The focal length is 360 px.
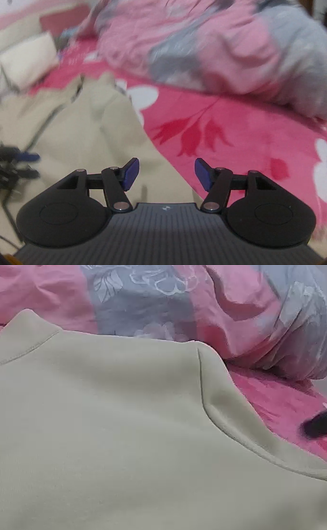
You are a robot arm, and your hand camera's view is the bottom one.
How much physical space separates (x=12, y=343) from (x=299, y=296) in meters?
0.50

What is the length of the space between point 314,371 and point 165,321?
36.7cm

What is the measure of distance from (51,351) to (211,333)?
30.2cm

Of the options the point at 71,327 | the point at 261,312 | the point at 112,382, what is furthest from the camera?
the point at 261,312

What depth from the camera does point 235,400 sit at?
250 mm

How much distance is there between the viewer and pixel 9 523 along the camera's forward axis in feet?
0.46

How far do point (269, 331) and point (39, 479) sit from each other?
0.50m

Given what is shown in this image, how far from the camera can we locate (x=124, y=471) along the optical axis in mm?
185

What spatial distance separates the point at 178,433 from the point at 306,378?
22.24 inches

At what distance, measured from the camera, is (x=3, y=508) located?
0.479 ft

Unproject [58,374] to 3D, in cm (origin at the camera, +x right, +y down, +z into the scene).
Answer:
(-7.6, -1.8, 25.3)

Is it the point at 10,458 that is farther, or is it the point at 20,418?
the point at 20,418

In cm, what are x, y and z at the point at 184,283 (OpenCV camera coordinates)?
(3.1, -16.4, 49.0)

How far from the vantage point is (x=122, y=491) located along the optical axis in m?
0.18

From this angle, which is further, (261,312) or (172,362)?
(261,312)

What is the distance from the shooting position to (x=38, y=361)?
26.0cm

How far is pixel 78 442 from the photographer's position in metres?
0.20

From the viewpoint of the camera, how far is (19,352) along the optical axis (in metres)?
0.27

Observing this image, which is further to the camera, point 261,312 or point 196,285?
point 261,312

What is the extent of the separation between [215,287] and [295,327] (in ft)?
0.56

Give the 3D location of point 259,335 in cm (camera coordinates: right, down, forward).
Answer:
(15.8, -10.7, 57.4)

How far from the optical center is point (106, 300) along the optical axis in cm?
44.7

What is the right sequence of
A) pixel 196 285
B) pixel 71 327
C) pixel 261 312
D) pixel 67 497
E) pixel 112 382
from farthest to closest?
pixel 261 312, pixel 196 285, pixel 71 327, pixel 112 382, pixel 67 497
